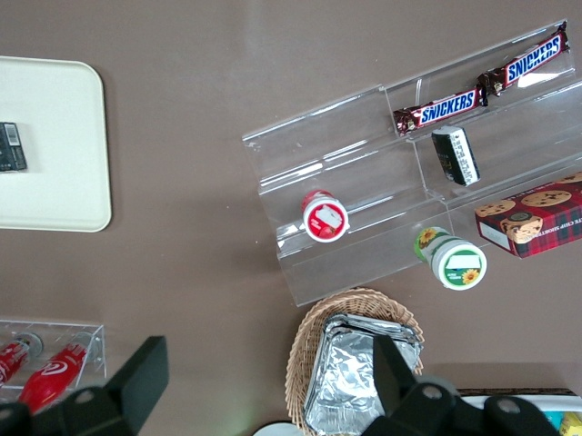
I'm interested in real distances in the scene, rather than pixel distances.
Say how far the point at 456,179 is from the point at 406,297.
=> The distance is about 25.4 cm.
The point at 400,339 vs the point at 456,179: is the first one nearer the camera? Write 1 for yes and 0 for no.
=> 0
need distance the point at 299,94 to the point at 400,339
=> I'd say 41.0 cm.
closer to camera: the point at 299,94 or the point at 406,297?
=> The point at 299,94 is closest.
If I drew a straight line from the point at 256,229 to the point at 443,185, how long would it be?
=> It's about 30.8 cm.
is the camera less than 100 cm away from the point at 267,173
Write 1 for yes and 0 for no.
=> 1
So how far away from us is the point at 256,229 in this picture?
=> Its depth is about 60.1 cm.
